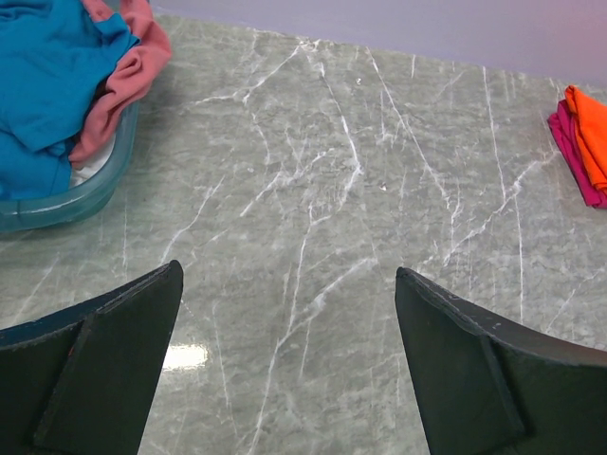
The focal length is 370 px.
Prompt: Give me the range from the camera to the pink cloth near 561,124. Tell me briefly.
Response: Depth: 63.8 cm.

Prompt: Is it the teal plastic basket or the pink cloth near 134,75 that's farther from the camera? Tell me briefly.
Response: The pink cloth, I'd say.

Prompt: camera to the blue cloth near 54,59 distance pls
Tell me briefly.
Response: About 33.9 cm.

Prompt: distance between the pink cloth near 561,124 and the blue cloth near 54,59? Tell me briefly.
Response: Just about 74.3 cm.

